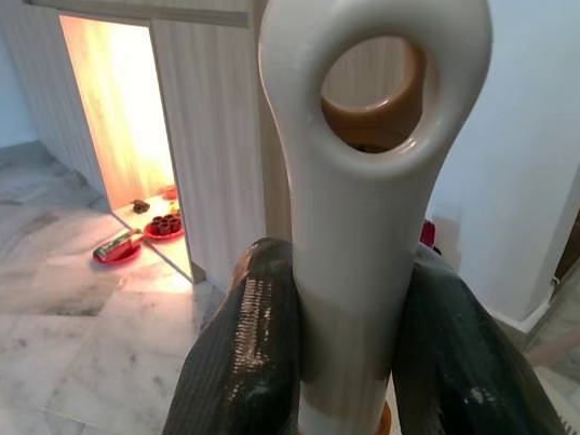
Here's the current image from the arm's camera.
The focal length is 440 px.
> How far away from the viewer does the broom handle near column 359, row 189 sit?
Approx. 6.0 centimeters.
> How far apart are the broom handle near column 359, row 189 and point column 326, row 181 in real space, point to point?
Approx. 0.5 centimeters.
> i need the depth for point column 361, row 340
Approx. 7.6 centimeters.
